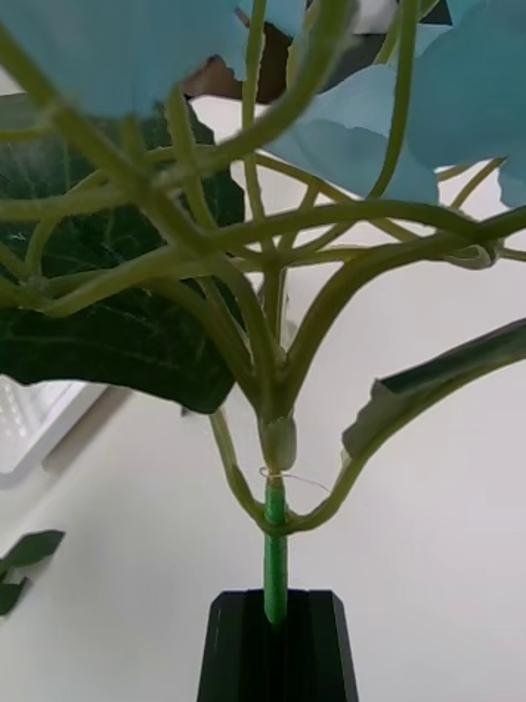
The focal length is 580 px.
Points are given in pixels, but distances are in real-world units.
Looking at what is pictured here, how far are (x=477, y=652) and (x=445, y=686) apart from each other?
0.080 ft

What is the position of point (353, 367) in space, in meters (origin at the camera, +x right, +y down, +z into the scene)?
(0.069, 0.012, 0.445)

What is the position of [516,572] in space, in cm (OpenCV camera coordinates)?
(13.5, 11.8, 31.3)

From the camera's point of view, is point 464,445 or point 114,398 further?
point 114,398

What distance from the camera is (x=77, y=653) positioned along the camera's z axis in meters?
0.46

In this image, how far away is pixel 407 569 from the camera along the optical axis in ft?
1.14

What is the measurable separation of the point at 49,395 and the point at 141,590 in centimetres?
28.6

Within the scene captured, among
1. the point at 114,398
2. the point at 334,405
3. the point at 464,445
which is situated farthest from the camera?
the point at 114,398

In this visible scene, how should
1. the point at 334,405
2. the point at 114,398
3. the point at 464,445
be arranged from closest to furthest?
the point at 464,445
the point at 334,405
the point at 114,398

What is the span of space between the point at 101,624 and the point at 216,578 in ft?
0.38

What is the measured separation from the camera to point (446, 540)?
342 millimetres

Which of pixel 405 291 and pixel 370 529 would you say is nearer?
pixel 370 529

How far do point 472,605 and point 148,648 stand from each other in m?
0.24

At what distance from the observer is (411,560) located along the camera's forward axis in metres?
0.35

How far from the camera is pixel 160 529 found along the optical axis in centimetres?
47.9

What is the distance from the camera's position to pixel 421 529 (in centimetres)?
35.4

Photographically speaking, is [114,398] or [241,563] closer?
[241,563]

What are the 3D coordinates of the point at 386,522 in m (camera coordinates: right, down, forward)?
(0.077, 0.107, 0.369)

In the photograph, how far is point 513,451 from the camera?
0.34m

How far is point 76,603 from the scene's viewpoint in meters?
0.49

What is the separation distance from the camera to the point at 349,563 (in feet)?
1.22

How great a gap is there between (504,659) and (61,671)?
339 millimetres

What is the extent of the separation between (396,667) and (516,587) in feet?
0.26
